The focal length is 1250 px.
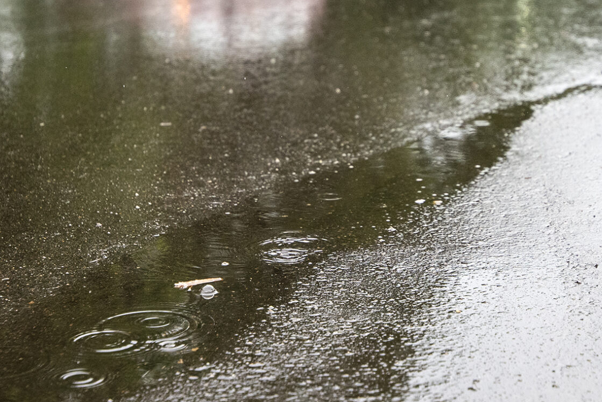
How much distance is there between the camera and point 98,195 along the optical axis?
409 cm

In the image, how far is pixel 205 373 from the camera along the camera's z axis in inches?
108

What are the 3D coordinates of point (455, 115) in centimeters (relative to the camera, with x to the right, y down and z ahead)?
(66, -37, 531)

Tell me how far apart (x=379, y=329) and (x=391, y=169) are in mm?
1497

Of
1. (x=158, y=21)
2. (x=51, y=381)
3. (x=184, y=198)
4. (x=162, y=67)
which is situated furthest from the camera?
(x=158, y=21)

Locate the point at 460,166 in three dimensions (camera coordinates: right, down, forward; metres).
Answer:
(0.57, -0.12, 4.48)

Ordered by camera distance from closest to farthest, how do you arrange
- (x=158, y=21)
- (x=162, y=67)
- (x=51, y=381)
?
(x=51, y=381) → (x=162, y=67) → (x=158, y=21)

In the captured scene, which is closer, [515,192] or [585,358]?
[585,358]

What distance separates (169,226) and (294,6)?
498 centimetres

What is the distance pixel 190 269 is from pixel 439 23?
4.77 metres

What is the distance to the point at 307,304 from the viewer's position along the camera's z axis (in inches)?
124

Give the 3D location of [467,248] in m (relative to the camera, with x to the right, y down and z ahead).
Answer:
(0.48, 0.14, 3.58)

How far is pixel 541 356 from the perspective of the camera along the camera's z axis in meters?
2.83

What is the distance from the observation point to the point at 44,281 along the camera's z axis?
10.9 feet

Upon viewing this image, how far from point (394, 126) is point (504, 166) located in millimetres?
731

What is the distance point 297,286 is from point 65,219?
0.91 meters

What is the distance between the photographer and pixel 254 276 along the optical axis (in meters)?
3.36

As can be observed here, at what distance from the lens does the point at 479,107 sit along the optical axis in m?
5.45

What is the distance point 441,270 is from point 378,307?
337 mm

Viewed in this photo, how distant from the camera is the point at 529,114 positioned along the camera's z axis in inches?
209

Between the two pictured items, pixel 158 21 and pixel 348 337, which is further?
pixel 158 21

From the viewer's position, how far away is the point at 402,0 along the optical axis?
8.93 m

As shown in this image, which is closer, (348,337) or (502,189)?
(348,337)
